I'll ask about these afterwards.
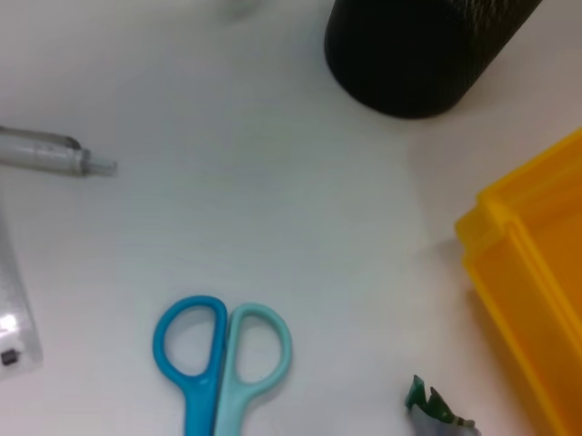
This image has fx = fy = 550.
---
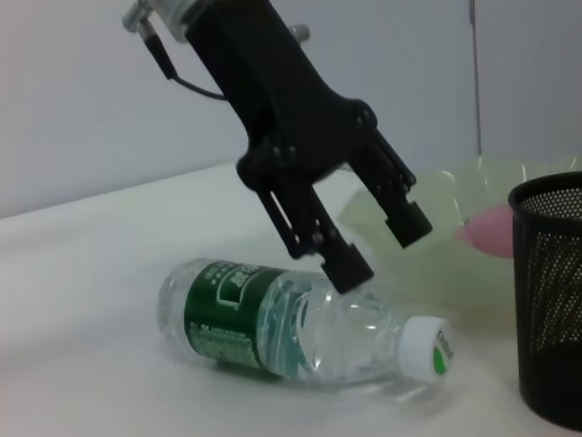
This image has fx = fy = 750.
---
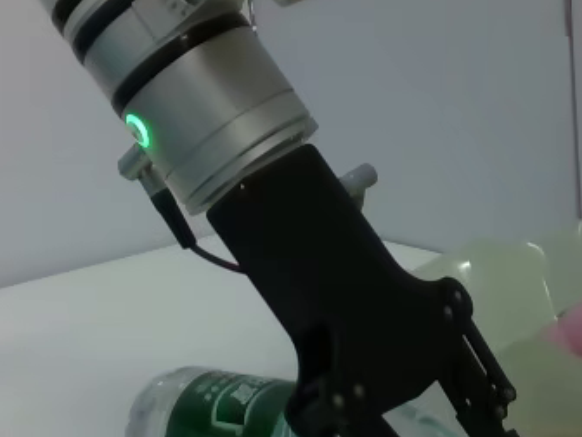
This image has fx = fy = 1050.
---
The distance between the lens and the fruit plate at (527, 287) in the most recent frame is 60 cm.
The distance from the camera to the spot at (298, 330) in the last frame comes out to 34 cm.
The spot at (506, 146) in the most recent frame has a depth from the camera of 73 cm.
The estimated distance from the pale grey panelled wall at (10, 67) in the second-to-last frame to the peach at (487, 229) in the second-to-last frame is 59 cm.
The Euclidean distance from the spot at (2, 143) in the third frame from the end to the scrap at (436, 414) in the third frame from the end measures 20 cm.
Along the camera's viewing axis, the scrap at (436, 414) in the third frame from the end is 21 cm out.
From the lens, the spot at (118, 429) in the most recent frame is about 56 cm away.
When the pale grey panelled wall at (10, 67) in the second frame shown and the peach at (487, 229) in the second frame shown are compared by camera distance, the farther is the pale grey panelled wall.
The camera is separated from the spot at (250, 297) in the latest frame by 77 cm.
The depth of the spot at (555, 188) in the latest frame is 70 cm.
